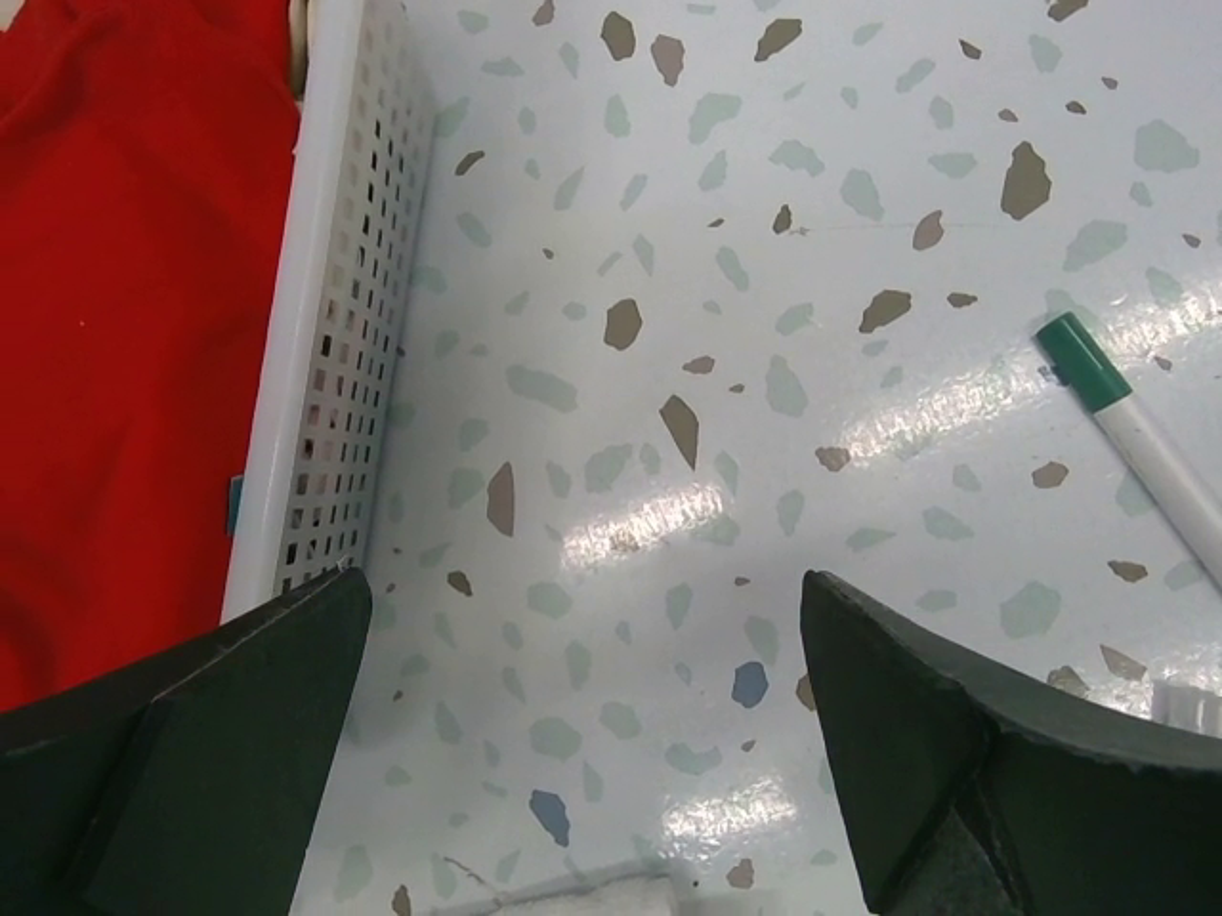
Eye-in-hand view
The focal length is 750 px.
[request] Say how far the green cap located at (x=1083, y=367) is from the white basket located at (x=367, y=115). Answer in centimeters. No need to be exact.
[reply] 23 centimeters
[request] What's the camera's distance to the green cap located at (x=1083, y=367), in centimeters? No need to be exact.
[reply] 22 centimeters
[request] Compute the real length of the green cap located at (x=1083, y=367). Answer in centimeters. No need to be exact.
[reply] 3 centimeters
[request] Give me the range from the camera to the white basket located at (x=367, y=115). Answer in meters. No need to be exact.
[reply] 0.23 meters
